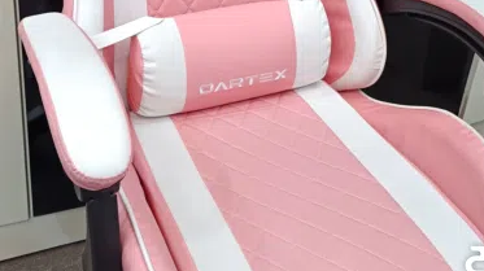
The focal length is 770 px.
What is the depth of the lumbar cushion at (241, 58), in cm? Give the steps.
Endpoints: (128, 75), (330, 35)
Physical size ≈ 31.3 cm
Apparent size = √((330 - 128)² + (75 - 35)²) = 206 px
Distance = focal length · physical size / apparent size = 770 · 31.3 / 206 = 117.0 cm
